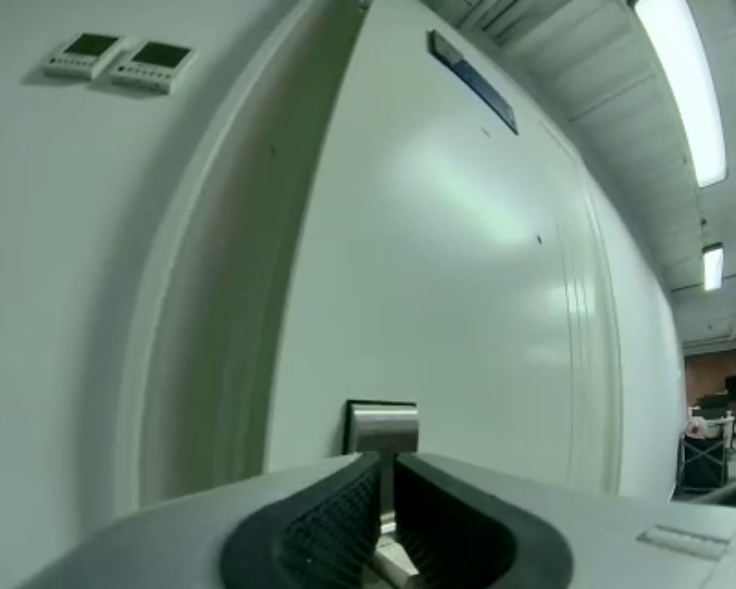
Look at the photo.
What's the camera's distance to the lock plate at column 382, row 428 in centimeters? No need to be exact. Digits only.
20
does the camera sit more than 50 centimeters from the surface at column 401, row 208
No
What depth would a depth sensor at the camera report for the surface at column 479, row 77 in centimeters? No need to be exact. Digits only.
51
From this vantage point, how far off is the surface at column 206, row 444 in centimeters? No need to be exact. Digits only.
18
